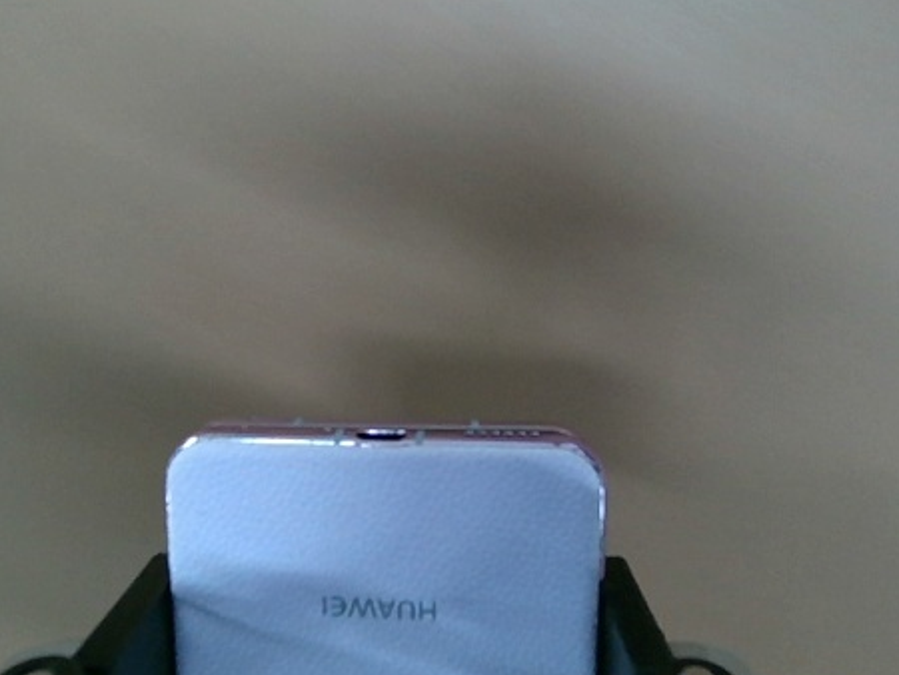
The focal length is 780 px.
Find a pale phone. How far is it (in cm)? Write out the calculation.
Position in the image: (384, 586)
Opposite edges: (172, 592), (598, 592)
Size in pixels = 598 − 172 = 426 px
Actual size ≈ 7.1 cm
Depth = focal length × actual size / size in pixels = 780 × 7.1 / 426 = 13.0 cm
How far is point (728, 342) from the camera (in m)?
0.22
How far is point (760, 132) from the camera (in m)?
0.20
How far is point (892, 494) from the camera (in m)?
0.23
